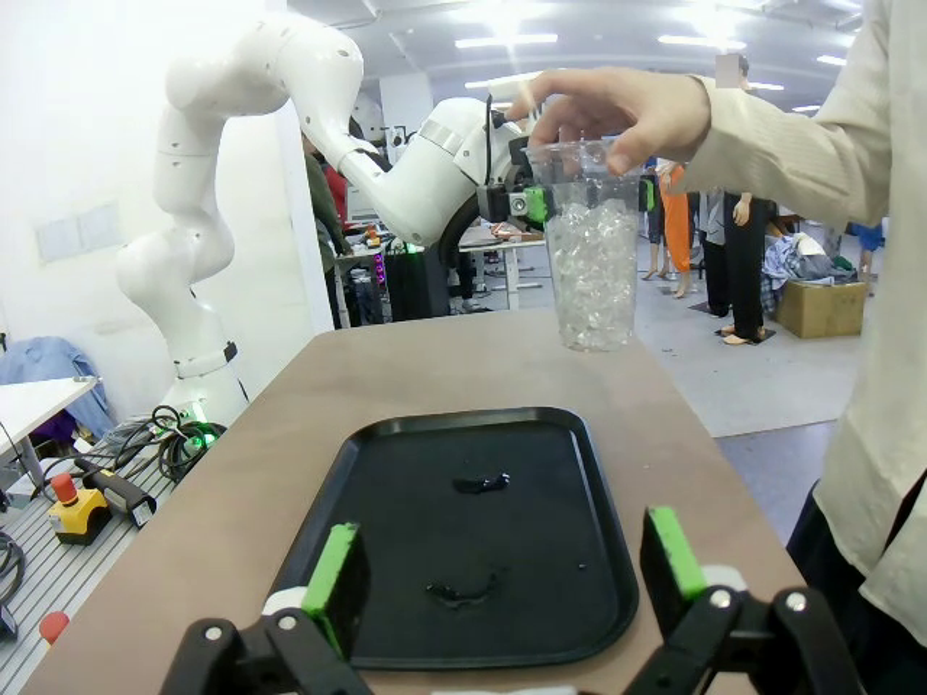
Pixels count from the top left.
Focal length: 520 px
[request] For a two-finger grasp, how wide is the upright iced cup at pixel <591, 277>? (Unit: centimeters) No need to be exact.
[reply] Around 6 cm
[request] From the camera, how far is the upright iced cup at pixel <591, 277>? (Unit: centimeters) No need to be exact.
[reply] Around 36 cm
